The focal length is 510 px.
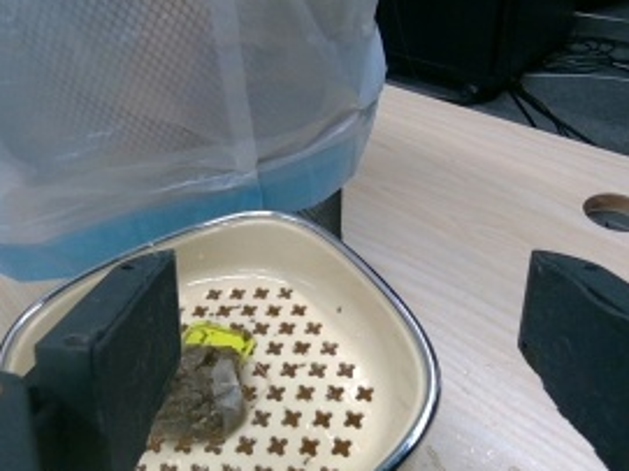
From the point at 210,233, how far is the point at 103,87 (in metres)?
0.08

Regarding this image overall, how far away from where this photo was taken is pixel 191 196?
0.752 ft

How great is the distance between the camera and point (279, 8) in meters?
0.19

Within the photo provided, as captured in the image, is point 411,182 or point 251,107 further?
point 411,182

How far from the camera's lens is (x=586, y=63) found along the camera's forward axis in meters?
2.03

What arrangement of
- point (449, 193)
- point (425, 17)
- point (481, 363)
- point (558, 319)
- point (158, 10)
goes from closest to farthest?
point (558, 319), point (158, 10), point (481, 363), point (449, 193), point (425, 17)

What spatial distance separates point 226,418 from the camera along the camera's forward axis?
176mm

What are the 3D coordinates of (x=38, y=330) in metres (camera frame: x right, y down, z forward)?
(-0.109, 0.038, 0.195)

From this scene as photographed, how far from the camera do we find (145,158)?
0.694 feet

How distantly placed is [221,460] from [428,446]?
0.14 meters

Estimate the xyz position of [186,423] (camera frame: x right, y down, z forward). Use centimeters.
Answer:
(-4.4, 6.5, 17.2)

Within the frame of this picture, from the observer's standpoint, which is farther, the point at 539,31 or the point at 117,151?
the point at 539,31

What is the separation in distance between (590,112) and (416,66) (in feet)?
2.06

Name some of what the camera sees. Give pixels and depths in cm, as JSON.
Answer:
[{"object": "cream perforated bowl", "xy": [358, 316], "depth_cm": 20.5}, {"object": "used tea bag", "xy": [203, 386], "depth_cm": 18.0}]

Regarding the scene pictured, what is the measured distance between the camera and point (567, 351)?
0.09 m

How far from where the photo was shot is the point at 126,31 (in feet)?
0.59

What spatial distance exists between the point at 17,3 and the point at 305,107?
4.47 inches

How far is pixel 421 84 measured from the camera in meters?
1.94
